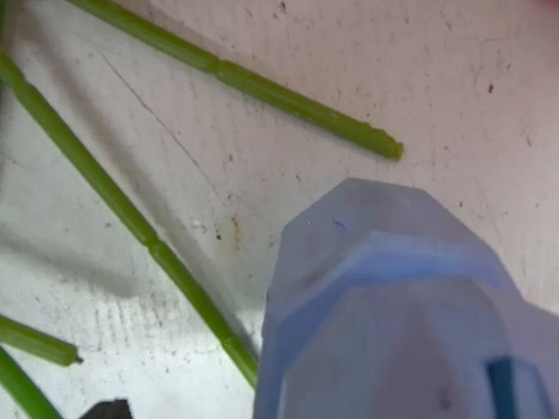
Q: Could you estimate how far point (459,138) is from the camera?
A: about 12 cm
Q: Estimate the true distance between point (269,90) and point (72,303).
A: about 9 cm
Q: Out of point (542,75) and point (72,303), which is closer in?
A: point (542,75)
